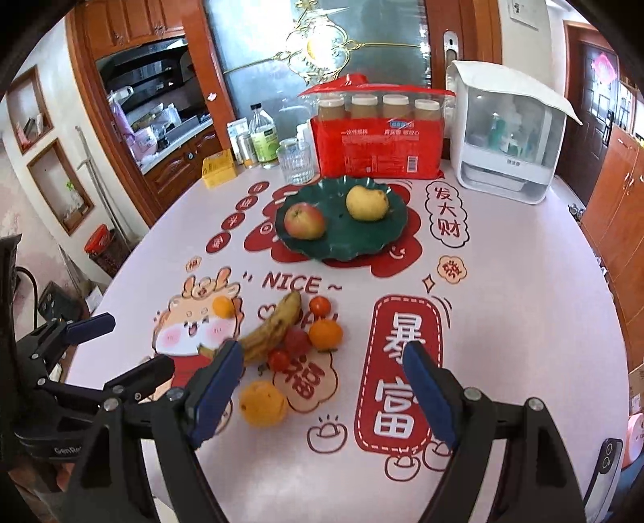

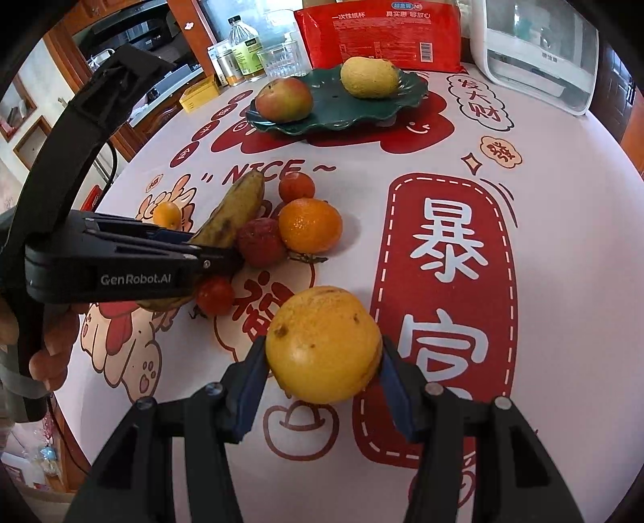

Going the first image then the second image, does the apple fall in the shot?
no
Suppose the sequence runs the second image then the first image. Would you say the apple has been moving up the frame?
no
